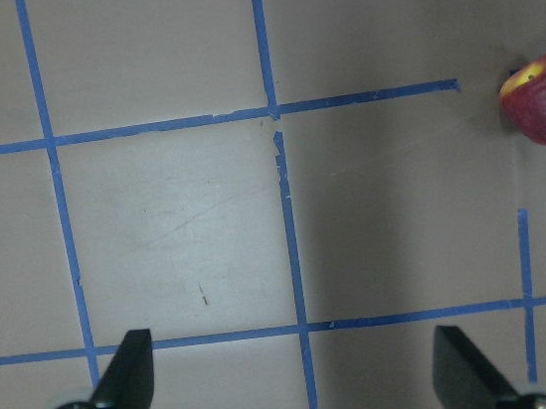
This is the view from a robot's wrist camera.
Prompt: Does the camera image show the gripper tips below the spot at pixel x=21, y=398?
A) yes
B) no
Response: B

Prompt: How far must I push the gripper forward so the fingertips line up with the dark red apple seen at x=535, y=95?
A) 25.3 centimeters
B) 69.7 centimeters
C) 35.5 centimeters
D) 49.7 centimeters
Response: A

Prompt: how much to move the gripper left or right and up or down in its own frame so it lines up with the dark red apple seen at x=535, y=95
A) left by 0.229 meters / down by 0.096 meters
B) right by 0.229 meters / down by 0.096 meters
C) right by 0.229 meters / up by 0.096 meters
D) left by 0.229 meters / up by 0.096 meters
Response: C

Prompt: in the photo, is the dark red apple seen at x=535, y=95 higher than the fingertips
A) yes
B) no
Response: A

